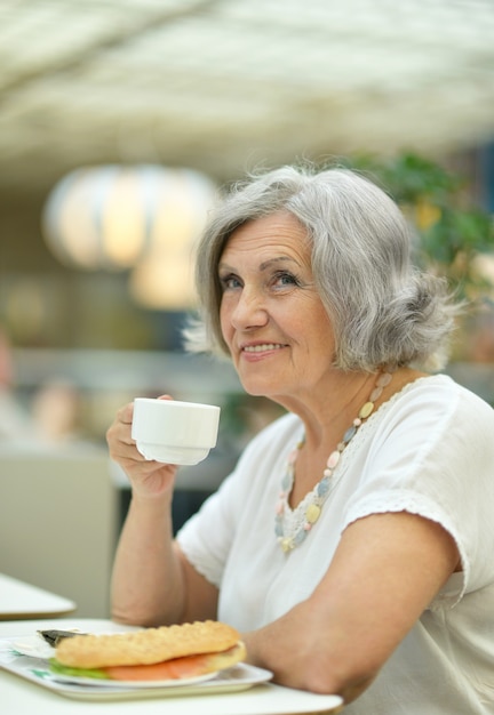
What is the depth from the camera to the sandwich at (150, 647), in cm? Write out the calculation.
Edges: (57, 663), (244, 643)
Real size across the line of sight ≈ 17.1 cm
Size in the image = √((244 − 57)² + (663 − 643)²) = 188 px
Focal length ≈ 2430 px
Distance from the camera = focal length × real size ÷ size in the image = 2430 × 17.1 ÷ 188 = 221.0 cm
